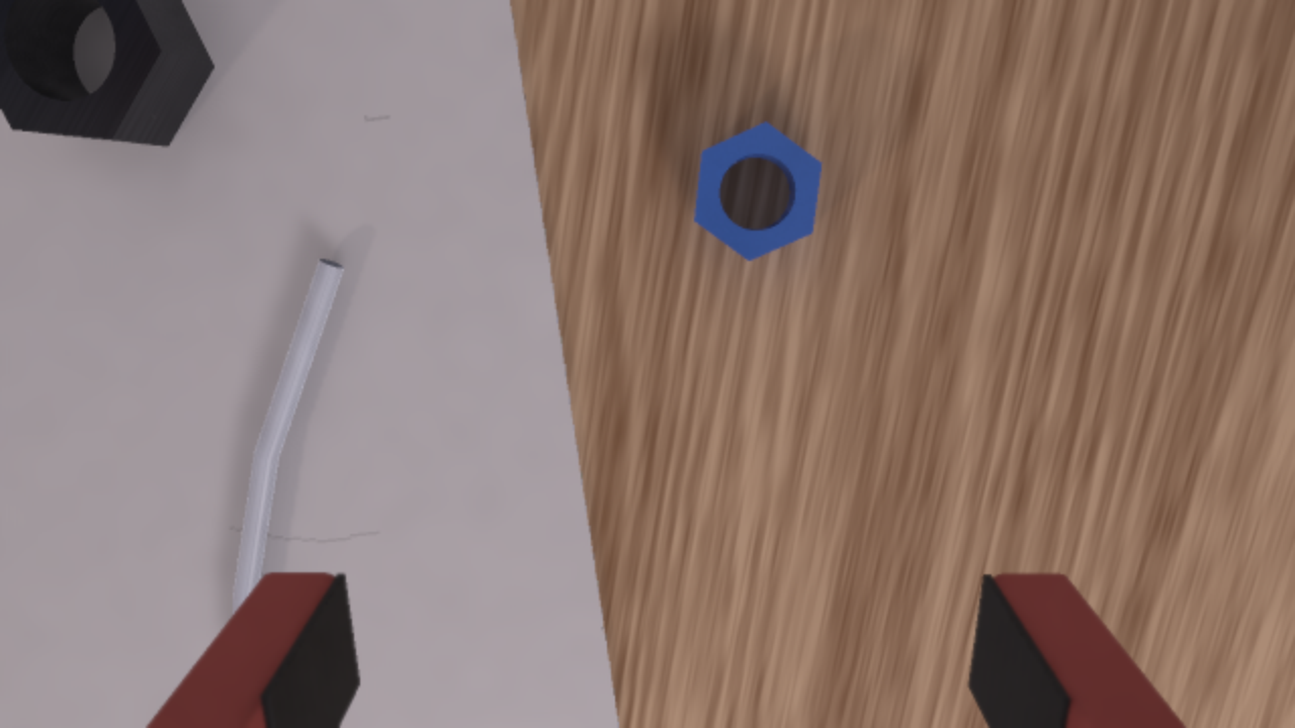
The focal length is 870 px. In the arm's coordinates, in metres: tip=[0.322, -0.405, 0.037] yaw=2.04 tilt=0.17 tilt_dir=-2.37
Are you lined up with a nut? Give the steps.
Nut: at (800, 193)
Spot straight below the gripper: (682, 437)
Error right in the image ≈ 0.026 m
Error up in the image ≈ 0.058 m
Image right, in the arm's axes = (cos(yaw), sin(yaw)) = (cos(2.04), sin(2.04)) = (-0.452, 0.892)
Image up, in the arm's axes = (-sin(yaw), cos(yaw)) = (-0.892, -0.452)
Move = error right × image right + error up × image up = 0.026 × (-0.452, 0.892) + 0.058 × (-0.892, -0.452) = (-0.063, -0.003) m
Target = tip + move = (0.322, -0.405) + (-0.063, -0.003) = (0.259, -0.408) m
Distance to move = √((-0.063)² + (-0.003)²) = 0.063 m
Lined up (within 0.02 m)? 0.063 ≥ 0.02, so no
